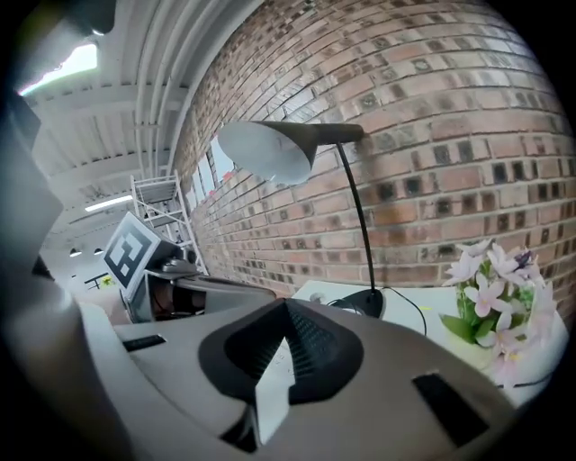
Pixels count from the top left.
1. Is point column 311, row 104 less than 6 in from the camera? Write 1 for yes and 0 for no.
0
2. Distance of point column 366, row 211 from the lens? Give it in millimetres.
339 mm
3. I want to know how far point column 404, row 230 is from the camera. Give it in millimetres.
287 mm
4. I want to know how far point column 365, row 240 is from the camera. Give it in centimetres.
29.3 cm
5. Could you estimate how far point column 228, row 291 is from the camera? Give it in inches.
4.4 in
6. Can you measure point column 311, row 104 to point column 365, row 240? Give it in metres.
0.428 m
